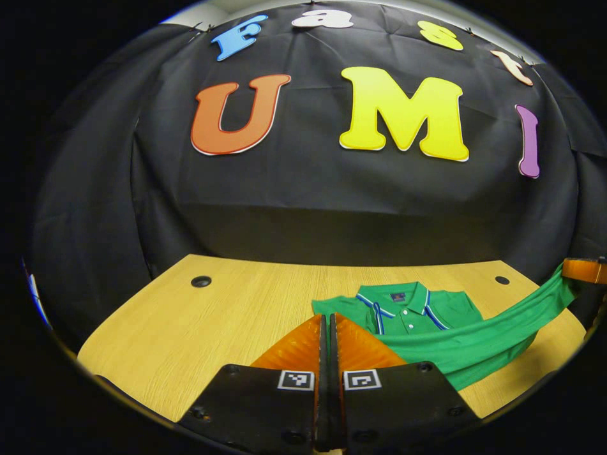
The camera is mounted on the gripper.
* **farther from viewpoint point (330, 134) vs point (413, 350):** point (330, 134)
* **range to point (364, 342) (meters):** 0.097
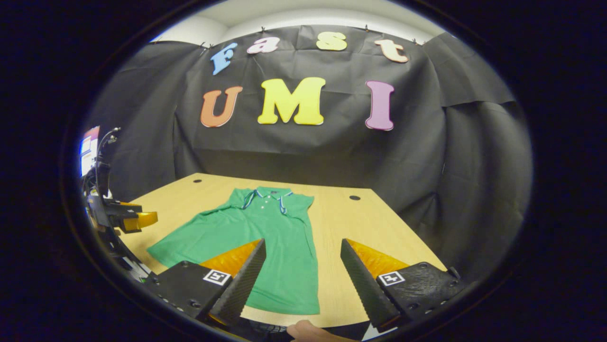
* **farther from viewpoint point (348, 263) vs point (429, 184):** point (429, 184)
* **range to point (372, 149) (meters):** 0.700
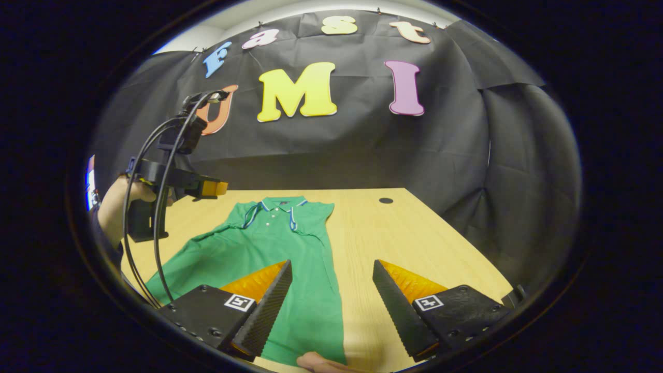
* **range to point (355, 129) (meters):** 0.591
